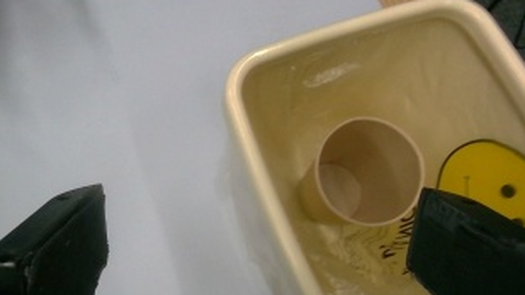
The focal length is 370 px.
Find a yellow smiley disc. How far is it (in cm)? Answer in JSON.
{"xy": [490, 175], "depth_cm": 22.4}
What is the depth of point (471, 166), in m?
0.235
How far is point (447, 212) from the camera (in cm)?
8.0
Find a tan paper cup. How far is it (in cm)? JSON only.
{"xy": [362, 183], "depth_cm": 31.6}
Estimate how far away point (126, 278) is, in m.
0.305
